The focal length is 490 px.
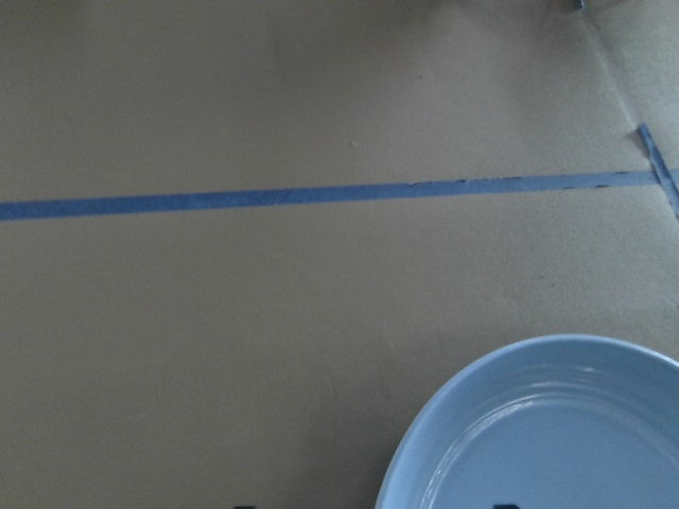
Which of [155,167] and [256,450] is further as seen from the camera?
[155,167]

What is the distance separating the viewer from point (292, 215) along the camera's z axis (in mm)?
253

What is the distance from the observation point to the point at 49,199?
0.236m

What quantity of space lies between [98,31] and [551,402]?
1.020ft

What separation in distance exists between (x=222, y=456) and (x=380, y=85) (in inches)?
8.75

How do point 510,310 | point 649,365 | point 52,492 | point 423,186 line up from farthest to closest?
1. point 423,186
2. point 510,310
3. point 649,365
4. point 52,492

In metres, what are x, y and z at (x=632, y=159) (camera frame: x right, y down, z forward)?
(0.183, -0.061, 0.307)

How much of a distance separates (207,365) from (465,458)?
11.7 centimetres

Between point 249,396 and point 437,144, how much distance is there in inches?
6.87

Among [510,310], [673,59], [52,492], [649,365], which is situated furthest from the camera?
[673,59]

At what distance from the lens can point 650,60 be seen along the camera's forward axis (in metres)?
0.350

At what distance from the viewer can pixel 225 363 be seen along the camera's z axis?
218mm

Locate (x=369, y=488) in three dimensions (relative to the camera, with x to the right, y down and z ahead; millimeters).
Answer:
(12, 96, 206)

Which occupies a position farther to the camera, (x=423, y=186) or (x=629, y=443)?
(x=423, y=186)

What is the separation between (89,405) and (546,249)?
0.235 meters

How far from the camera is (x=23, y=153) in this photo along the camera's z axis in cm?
24.4

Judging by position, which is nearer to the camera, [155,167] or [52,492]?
[52,492]

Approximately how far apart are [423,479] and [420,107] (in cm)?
20.6

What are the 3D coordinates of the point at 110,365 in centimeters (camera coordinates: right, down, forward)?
(-9.7, 4.6, 21.0)

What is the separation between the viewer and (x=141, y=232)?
237 mm

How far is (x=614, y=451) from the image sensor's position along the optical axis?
22.0 cm

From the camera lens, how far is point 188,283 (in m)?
0.230

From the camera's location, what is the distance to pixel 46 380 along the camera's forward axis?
20.3 cm
